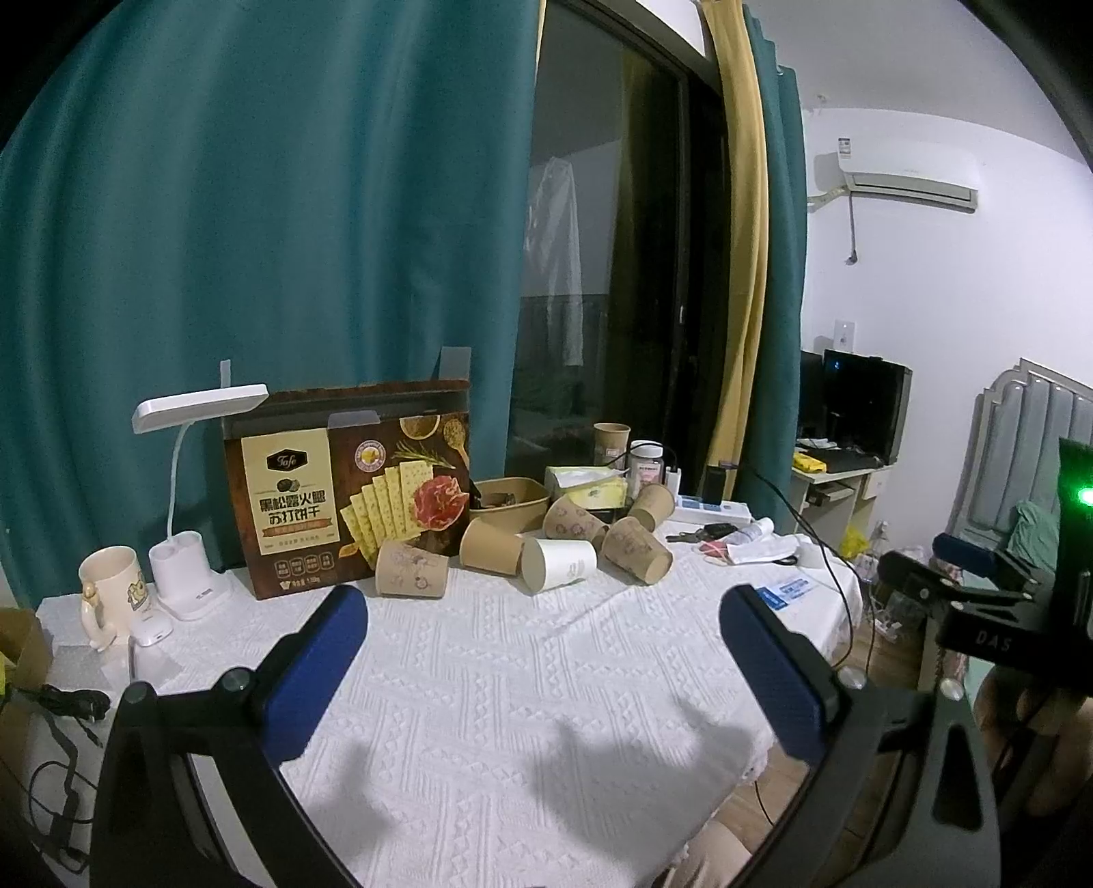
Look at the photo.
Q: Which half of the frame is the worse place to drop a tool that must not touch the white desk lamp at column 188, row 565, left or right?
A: left
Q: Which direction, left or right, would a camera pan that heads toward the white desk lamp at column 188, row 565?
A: left
